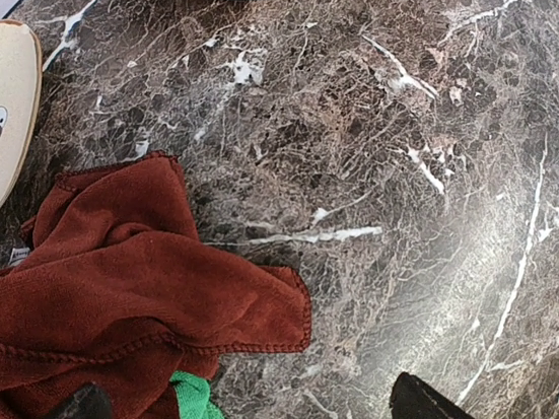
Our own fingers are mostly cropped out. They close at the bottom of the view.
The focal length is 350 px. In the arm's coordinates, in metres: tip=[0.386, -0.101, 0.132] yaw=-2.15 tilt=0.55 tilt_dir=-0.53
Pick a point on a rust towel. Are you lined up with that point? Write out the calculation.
Rust towel: pixel (120, 301)
Going straight down, the gripper lands at: (256, 333)
Offset right in the picture ≈ -0.060 m
Offset up in the picture ≈ 0.025 m
Picture right, in the arm's axes = (cos(yaw), sin(yaw)) = (cos(-2.15), sin(-2.15)) = (-0.547, -0.837)
Picture up, in the arm's axes = (-sin(yaw), cos(yaw)) = (0.837, -0.547)
Move = offset right × picture right + offset up × picture up = -0.060 × (-0.547, -0.837) + 0.025 × (0.837, -0.547) = (0.054, 0.037) m
New position = tip + move = (0.386, -0.101) + (0.054, 0.037) = (0.440, -0.064) m
Distance to move = √(0.054² + 0.037²) = 0.065 m
Lined up (within 0.02 m)? 0.065 ≥ 0.02, so no
